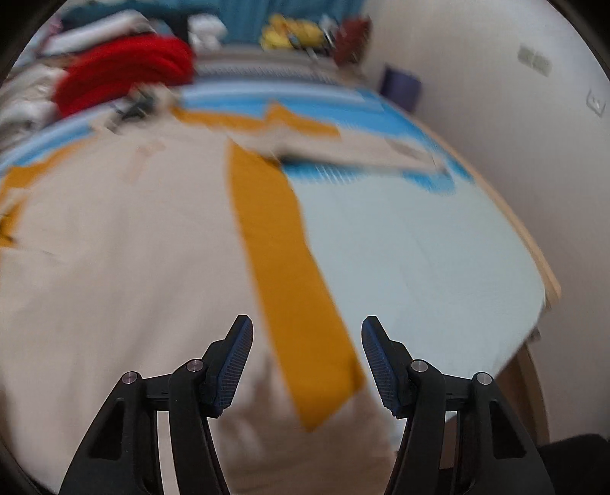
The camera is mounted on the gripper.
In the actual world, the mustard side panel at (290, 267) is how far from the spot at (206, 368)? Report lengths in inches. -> About 7.0 inches
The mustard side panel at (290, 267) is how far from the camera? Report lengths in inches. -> About 9.7 inches
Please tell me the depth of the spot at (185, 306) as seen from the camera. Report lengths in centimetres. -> About 19.5 centimetres
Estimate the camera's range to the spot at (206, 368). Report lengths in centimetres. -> About 7.3 centimetres
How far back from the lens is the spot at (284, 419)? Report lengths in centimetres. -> About 15.7 centimetres
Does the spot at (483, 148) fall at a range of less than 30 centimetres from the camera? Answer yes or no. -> No
